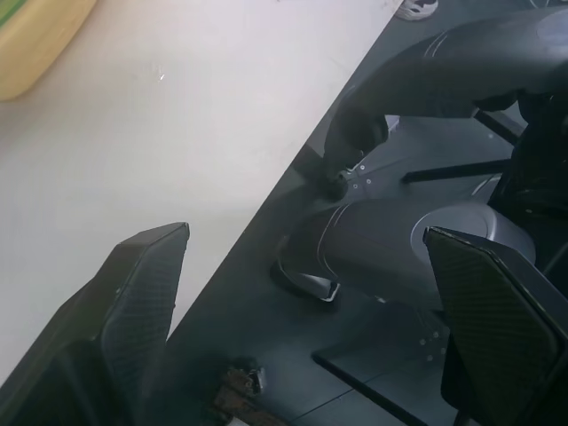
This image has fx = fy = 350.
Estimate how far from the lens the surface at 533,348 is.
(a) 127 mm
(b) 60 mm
(b) 60 mm
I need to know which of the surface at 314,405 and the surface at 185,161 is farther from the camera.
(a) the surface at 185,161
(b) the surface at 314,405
(b) the surface at 314,405
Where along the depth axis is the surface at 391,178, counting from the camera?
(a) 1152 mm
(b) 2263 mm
(a) 1152 mm
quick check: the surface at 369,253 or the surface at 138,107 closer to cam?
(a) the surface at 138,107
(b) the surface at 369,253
(a) the surface at 138,107
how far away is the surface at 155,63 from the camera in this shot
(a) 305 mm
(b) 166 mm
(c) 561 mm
(b) 166 mm
